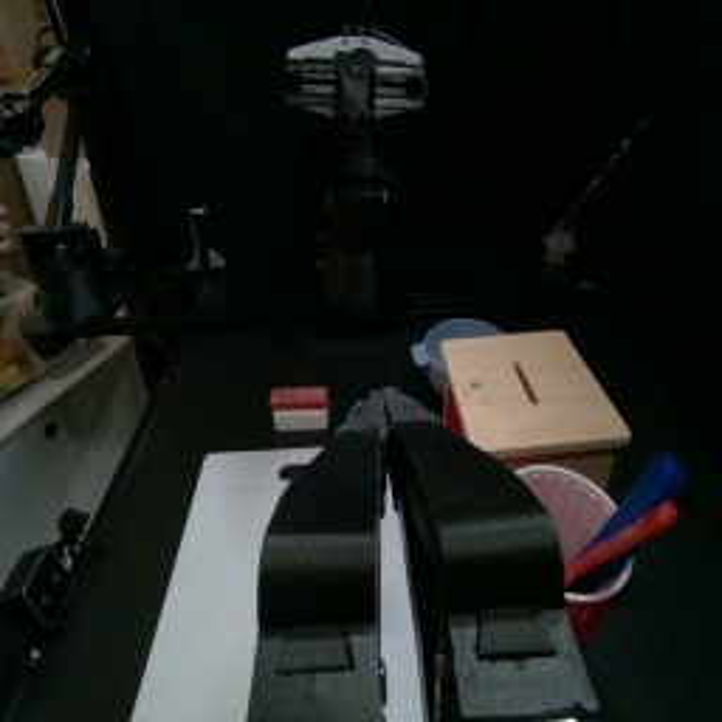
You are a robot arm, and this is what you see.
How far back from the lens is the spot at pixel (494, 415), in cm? It's 43.2 cm away.
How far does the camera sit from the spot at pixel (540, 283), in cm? I'd estimate 86.2 cm.
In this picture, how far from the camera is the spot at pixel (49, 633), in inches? It's roughly 15.3 in from the lens.
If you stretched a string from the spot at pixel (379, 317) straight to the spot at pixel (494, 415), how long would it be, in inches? They're about 14.3 in apart.
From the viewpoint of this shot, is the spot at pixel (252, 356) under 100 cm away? Yep.
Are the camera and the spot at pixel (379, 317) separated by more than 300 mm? Yep.
